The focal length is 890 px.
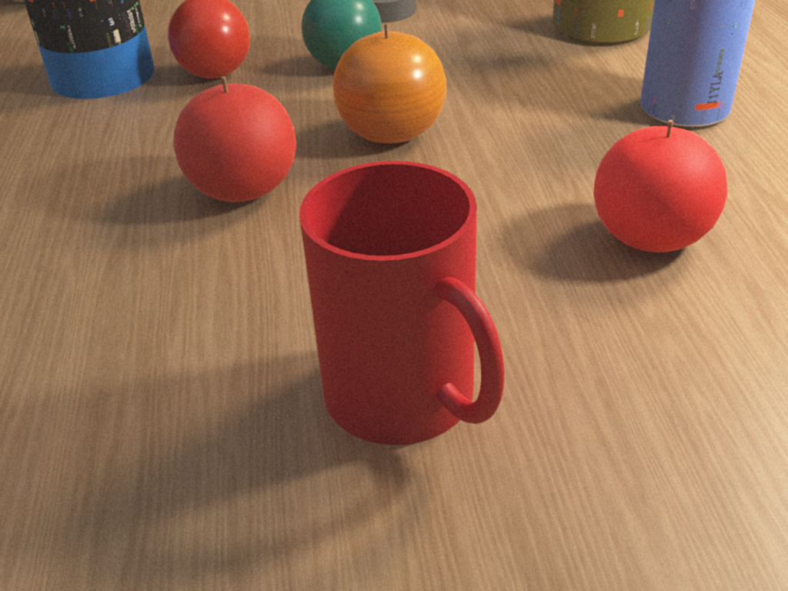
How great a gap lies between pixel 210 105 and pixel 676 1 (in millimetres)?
318

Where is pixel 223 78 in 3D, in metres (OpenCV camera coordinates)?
(-0.107, -0.136, 0.560)

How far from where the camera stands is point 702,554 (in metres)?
0.375

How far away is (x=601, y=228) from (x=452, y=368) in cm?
19.6

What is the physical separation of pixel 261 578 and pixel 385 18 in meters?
0.587

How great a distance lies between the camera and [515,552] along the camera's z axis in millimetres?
380

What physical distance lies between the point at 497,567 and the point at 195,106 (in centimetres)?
34.5

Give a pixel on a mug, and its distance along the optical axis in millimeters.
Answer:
[399,302], 373 millimeters

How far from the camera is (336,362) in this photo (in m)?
0.409

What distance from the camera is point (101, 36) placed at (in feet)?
2.309

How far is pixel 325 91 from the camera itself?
0.723m

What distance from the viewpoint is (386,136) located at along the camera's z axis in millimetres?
626

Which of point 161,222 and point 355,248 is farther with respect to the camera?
point 161,222

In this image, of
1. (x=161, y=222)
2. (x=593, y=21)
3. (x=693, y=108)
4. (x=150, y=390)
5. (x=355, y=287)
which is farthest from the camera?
(x=593, y=21)

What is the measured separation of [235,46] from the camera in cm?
71.9

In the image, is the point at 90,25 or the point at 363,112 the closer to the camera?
the point at 363,112

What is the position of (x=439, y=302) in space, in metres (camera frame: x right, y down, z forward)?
(0.020, 0.003, 0.380)

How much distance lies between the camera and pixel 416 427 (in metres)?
0.423
